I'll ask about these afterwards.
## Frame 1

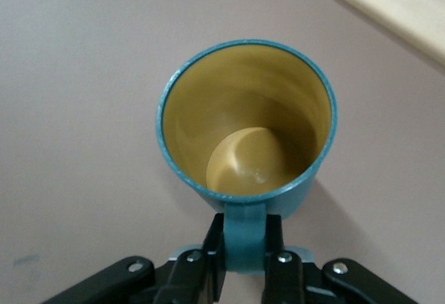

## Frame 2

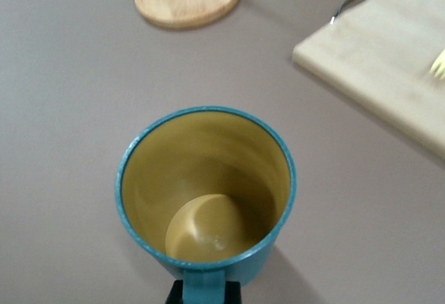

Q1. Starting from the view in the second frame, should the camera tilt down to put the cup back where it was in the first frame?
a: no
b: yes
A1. b

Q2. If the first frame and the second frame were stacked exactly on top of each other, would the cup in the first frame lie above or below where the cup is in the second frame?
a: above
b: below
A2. a

